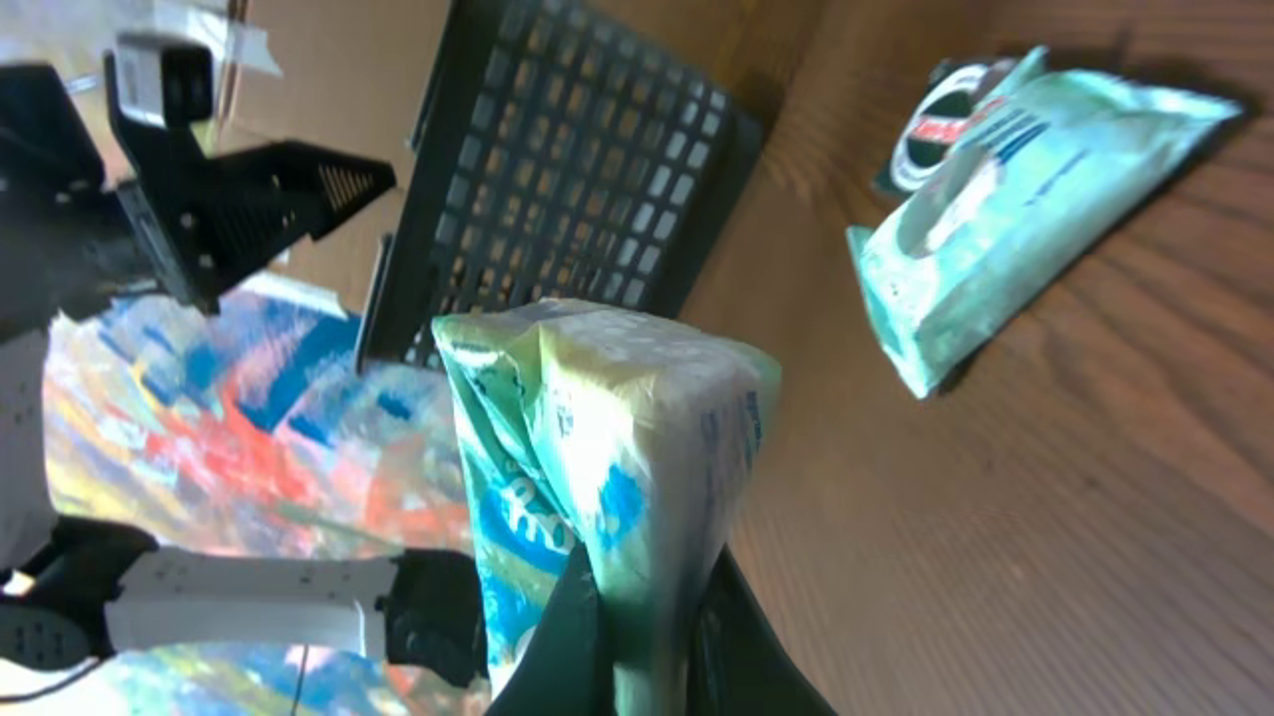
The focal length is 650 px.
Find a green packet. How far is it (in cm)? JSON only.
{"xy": [1081, 136], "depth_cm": 19.6}
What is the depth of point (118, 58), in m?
0.32
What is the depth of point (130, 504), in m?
1.17
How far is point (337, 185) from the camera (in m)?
0.41
